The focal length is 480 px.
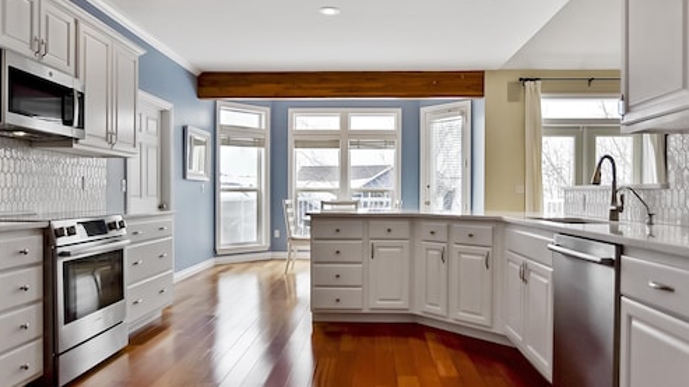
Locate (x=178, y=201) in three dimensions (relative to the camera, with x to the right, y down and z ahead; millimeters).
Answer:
(-1819, 87, 5375)

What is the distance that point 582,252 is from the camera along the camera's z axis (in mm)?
1944

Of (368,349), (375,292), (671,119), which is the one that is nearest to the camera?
(671,119)

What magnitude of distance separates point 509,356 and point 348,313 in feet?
4.11

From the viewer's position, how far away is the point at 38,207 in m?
3.18

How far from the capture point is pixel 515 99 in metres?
5.70

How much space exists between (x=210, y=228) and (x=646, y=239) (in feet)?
18.3

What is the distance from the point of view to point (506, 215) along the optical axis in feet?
10.5

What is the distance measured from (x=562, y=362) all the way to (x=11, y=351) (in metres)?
2.47

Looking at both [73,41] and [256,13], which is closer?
[73,41]

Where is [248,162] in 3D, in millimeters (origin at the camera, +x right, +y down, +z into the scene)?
(-1379, -447, 6977)

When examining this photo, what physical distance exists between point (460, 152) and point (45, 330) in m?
5.08

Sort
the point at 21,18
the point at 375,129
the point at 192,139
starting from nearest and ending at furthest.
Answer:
the point at 21,18 < the point at 192,139 < the point at 375,129

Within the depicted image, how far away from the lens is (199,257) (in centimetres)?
600

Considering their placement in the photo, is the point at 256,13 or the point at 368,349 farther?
the point at 256,13

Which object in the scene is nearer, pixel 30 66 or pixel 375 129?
pixel 30 66

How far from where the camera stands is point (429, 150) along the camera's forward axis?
22.5 feet

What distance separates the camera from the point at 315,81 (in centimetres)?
580

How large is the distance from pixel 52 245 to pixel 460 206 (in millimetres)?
4887

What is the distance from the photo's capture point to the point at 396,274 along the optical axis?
3662 millimetres

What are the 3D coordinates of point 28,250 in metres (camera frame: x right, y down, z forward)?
(-1.52, 0.27, 2.39)

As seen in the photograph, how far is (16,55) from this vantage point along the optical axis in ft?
8.21

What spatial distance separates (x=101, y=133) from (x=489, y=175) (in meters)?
4.15
